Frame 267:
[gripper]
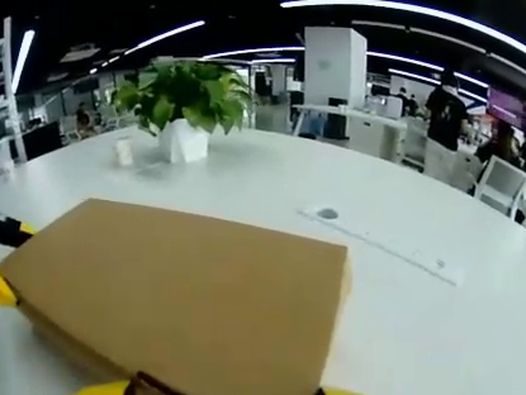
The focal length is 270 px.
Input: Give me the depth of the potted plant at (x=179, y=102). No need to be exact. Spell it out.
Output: Sixty-two centimetres.
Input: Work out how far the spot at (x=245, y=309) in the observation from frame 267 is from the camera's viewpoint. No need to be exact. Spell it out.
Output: Thirteen centimetres.
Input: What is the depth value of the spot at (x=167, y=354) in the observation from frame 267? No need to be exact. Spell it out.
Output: Ten centimetres.
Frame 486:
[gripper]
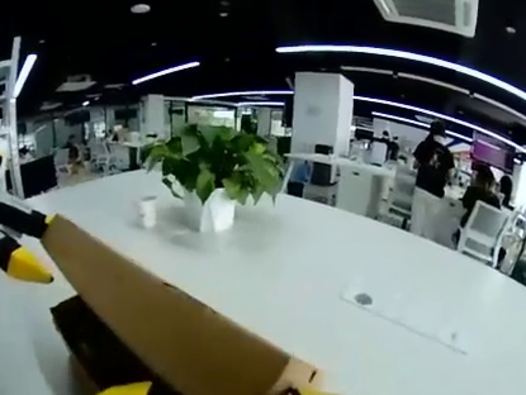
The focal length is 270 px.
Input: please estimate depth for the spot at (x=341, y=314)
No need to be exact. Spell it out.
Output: Forty-two centimetres.
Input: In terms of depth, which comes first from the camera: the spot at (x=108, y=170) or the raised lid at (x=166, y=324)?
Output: The raised lid at (x=166, y=324).
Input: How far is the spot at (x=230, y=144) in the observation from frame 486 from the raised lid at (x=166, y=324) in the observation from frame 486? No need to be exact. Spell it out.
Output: Fifty-eight centimetres.
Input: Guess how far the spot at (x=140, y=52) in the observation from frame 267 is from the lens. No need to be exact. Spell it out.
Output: Five hundred seventy-seven centimetres.
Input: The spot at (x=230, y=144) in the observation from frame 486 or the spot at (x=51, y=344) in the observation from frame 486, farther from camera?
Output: The spot at (x=230, y=144) in the observation from frame 486.
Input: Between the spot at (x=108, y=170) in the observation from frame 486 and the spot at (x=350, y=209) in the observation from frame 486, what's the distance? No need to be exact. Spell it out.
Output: Four hundred fifty-six centimetres.
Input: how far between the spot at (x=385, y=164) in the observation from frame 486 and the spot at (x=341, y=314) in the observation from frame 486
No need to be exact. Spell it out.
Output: Five hundred twenty-three centimetres.
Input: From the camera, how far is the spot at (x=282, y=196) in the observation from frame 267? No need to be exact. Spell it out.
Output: Fifty-two centimetres.
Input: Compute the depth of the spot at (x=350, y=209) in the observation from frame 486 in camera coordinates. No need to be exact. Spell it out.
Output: Three hundred seventeen centimetres.
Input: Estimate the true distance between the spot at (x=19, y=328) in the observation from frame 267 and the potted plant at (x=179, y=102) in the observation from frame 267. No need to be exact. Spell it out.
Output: Fifty-eight centimetres.
